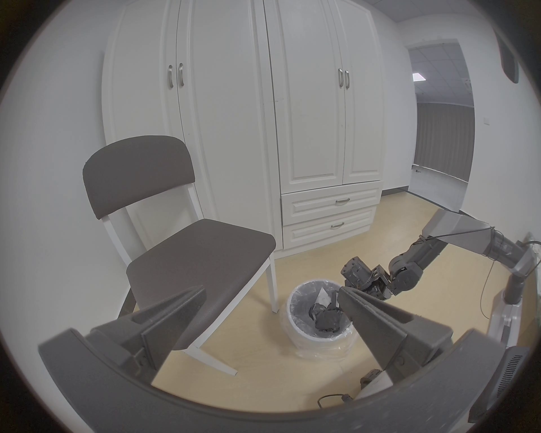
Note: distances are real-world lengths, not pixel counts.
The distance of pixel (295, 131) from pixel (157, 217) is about 780 mm.
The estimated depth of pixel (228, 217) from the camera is 725 mm.
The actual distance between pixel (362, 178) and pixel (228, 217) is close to 863 mm.
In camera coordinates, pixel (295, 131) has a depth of 620 mm.
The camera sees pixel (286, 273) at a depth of 846 mm.
